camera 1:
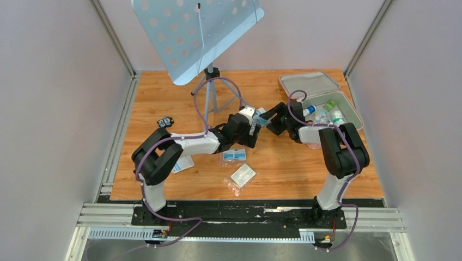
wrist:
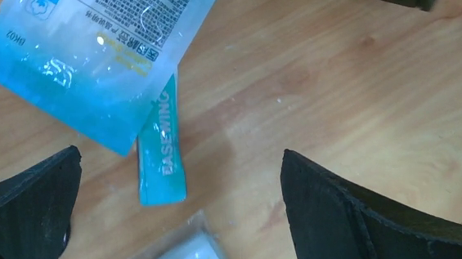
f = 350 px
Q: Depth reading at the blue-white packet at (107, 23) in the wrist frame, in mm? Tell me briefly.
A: 179 mm or so.
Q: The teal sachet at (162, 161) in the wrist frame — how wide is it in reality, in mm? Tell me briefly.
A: 22 mm, roughly.
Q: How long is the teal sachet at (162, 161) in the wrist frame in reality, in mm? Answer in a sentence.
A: I'd guess 57 mm.
